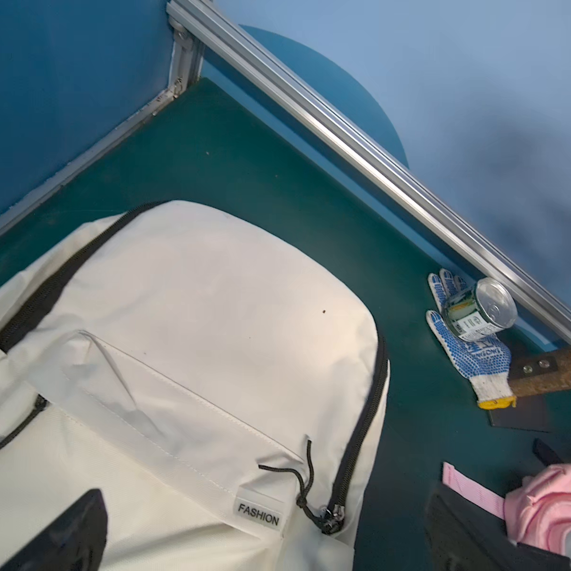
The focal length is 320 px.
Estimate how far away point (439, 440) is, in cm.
39.7
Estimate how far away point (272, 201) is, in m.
0.431
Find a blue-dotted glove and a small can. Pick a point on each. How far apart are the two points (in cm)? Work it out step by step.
Blue-dotted glove: pixel (479, 359), depth ~ 46.7 cm
Small can: pixel (479, 312), depth ~ 43.6 cm
Offset in the image plane ~ 6.9 cm
Depth offset = 46.7 - 43.6 = 3.1 cm
Straight-line distance = sqrt(offset in the image plane**2 + depth offset**2) = sqrt(6.9**2 + 3.1**2) = 7.6 cm
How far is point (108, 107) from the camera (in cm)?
38.7
